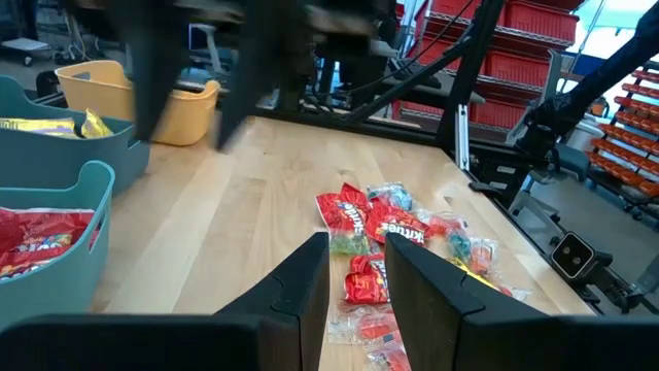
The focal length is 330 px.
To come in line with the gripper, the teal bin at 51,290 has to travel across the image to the right.
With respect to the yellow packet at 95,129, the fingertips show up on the right side of the frame.
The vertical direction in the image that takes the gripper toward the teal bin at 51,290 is down.
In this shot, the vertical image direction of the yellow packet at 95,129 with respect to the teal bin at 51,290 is up.
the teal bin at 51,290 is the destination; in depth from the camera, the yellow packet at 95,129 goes closer
